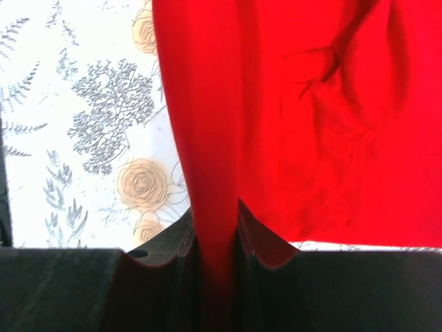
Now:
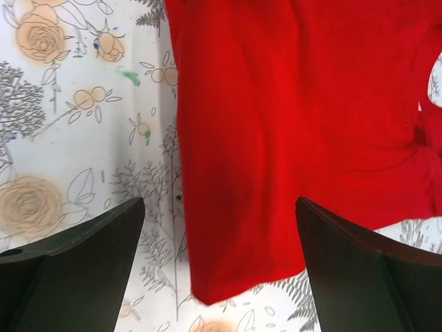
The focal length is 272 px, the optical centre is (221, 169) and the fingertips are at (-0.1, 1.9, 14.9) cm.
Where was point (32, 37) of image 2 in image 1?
[143, 31]
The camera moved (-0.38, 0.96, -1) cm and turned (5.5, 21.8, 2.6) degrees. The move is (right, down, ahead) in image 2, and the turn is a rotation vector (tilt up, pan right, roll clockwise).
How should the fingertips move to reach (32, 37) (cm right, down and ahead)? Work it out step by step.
In image 1: (143, 31)
Lens distortion: small, but the point shifts too little to triangulate reliably
Estimated depth: about 16.6 cm
Right of the camera: about -11.7 cm
Down from the camera: about -8.2 cm
Offset = (right, down, depth) - fingertips = (-11.7, -8.2, 16.6) - (-0.1, 1.9, 14.9) = (-11.6, -10.1, 1.7) cm
Would the fingertips close on that exact spot? no
